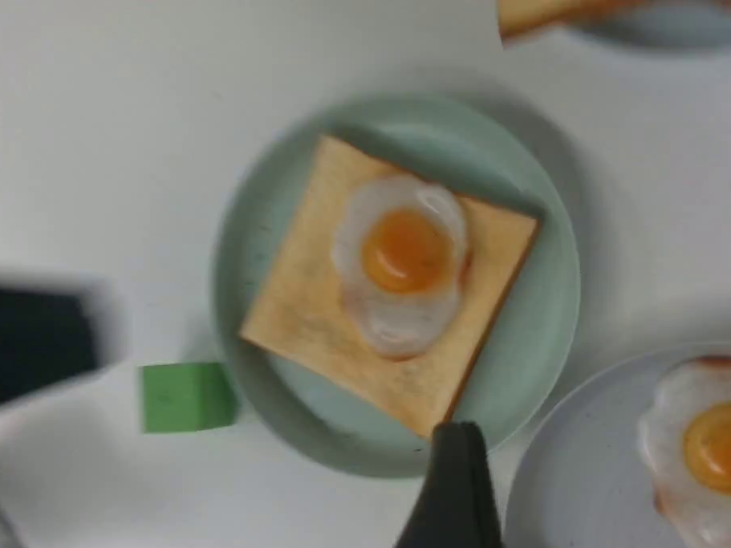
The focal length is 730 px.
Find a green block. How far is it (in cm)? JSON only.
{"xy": [190, 403], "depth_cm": 38.1}
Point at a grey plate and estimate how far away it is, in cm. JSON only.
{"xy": [679, 25], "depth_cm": 33.6}
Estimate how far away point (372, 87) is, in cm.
39.3
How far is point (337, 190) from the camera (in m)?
0.38
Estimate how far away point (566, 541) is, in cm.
35.1
